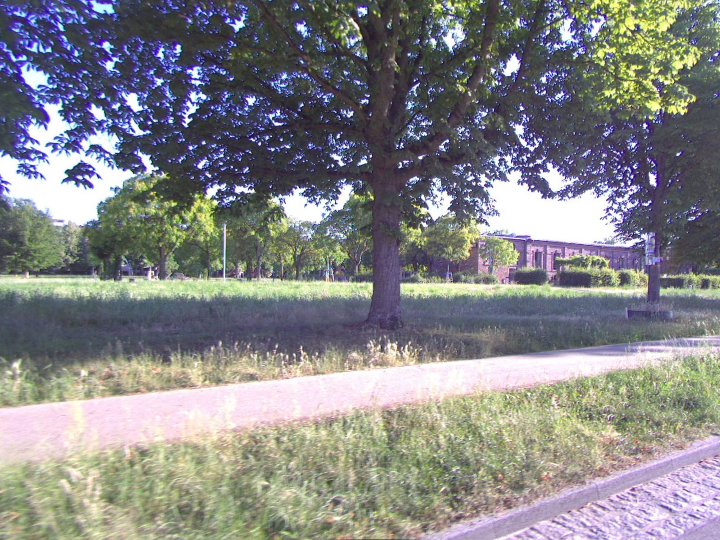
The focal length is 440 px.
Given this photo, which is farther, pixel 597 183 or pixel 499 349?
pixel 597 183

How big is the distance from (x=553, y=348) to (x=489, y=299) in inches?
364

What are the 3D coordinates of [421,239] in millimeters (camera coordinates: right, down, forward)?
(8006, -3764, 56600)

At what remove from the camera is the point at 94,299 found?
10.7 metres

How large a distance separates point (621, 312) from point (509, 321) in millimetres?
5845

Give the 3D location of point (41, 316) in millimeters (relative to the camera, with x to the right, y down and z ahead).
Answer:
(-6055, 845, 8738)

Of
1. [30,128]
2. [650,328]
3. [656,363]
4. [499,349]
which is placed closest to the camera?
[656,363]

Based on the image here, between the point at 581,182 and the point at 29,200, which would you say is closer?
the point at 581,182

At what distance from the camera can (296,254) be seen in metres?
59.0

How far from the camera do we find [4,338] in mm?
5993

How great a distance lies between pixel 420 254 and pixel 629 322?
5571cm

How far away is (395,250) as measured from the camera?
30.0 feet

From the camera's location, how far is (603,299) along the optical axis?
19.3 metres

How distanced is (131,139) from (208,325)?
4.05m

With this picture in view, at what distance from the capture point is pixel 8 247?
6506 cm

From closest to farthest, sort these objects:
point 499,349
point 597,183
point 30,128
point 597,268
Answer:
point 499,349 → point 30,128 → point 597,183 → point 597,268

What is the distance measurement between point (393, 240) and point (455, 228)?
46091 millimetres

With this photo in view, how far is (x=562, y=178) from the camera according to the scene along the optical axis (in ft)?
47.6

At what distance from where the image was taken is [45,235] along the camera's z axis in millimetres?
69827

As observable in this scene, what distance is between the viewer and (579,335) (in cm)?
884

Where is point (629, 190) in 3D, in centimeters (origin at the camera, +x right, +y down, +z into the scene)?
(861, -245, 1376)

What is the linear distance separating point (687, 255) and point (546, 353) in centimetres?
1489
